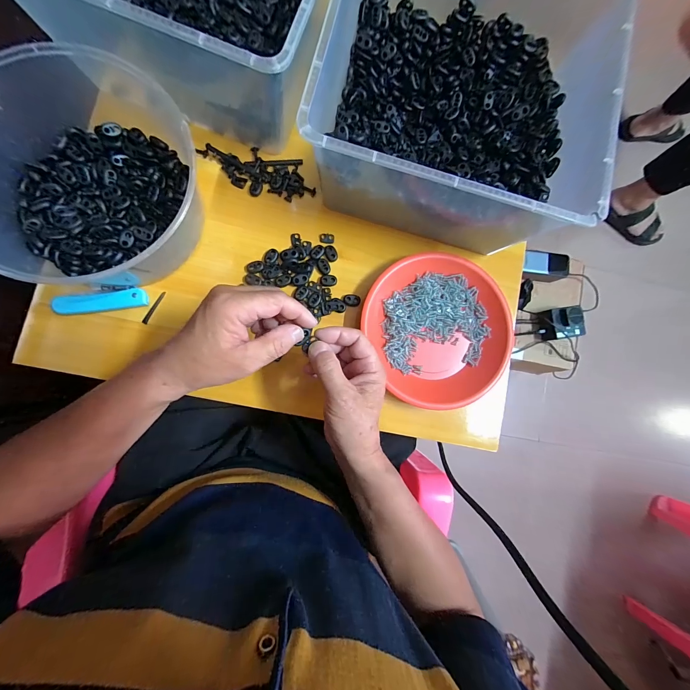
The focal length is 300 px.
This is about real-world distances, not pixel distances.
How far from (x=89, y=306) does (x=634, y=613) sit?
5.242 ft

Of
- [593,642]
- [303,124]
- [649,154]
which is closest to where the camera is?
[303,124]

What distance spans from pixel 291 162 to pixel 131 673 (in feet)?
1.583

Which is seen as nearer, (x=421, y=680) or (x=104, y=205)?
(x=421, y=680)

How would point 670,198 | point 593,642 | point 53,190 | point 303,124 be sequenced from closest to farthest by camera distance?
point 303,124 → point 53,190 → point 593,642 → point 670,198

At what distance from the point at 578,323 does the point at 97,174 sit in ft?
2.889

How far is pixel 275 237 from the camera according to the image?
0.387 metres

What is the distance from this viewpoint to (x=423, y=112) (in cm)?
40.9

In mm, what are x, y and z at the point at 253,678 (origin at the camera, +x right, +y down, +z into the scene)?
(-52, 191, 172)

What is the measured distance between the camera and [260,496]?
0.340 metres

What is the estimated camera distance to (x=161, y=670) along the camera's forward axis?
16.5 centimetres

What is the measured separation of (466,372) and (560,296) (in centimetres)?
49.8

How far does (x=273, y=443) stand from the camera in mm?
426

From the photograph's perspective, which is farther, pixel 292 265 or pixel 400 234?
pixel 400 234

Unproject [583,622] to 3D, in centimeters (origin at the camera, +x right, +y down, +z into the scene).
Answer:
(85.5, 99.3, 107.3)

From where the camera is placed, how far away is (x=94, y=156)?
1.147 ft

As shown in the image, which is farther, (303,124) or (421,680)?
(303,124)

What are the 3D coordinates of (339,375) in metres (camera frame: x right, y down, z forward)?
(-0.005, 0.029, 0.281)

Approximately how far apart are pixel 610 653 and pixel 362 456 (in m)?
1.550

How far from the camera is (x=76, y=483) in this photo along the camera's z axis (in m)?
0.259

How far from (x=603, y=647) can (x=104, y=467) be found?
168.4 cm

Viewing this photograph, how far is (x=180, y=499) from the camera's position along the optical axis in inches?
13.06

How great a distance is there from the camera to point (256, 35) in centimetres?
35.9
